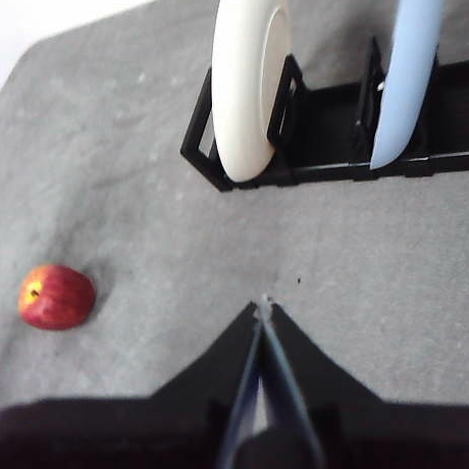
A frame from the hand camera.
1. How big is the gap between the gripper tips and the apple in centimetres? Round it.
42
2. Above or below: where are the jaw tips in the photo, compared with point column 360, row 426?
Above.
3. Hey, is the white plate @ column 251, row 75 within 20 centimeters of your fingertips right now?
Nope.
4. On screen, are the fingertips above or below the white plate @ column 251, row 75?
Below.
